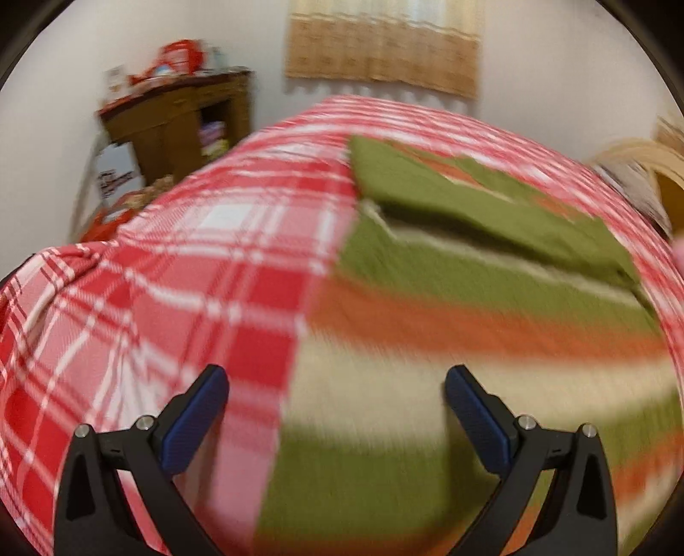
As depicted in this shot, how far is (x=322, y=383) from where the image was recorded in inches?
3.87

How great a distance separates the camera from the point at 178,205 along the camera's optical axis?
0.199m

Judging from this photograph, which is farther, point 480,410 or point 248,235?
point 248,235

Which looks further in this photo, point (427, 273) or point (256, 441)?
point (427, 273)

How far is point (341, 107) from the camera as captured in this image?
2.097 ft

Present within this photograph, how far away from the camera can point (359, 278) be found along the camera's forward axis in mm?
132

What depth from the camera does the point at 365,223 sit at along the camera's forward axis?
0.521 feet

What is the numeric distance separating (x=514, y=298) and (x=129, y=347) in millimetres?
220

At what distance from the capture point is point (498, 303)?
0.422ft

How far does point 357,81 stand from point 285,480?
2.110 meters

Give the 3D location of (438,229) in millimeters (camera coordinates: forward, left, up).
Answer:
(167, -73, 42)

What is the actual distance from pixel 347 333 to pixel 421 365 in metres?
0.035

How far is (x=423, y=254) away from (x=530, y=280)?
8.6cm

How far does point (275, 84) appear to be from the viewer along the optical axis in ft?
4.984

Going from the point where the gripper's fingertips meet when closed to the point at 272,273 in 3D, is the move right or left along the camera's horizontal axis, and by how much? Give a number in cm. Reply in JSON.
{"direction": "left", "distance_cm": 3.2}

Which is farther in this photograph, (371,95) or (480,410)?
(371,95)

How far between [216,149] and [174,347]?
71.04 inches

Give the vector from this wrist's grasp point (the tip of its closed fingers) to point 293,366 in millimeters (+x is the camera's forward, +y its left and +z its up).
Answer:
(-28, 16, 4)

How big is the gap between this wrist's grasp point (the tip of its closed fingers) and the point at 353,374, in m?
0.031

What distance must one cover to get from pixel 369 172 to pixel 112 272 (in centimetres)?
21.4

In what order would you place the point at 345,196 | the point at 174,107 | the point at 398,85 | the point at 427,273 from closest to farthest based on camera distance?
the point at 427,273 < the point at 345,196 < the point at 174,107 < the point at 398,85

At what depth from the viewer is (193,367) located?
100 millimetres

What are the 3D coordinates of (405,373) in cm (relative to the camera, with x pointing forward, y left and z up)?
(10.2, -3.1, -3.5)

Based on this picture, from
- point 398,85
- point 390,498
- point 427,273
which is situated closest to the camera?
point 390,498

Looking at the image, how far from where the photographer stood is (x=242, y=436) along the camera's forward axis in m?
0.084

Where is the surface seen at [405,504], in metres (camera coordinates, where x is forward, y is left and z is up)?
(0.069, -0.027, -0.079)

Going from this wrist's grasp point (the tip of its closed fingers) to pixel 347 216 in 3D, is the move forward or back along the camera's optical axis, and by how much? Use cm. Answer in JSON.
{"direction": "forward", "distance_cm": 4.3}
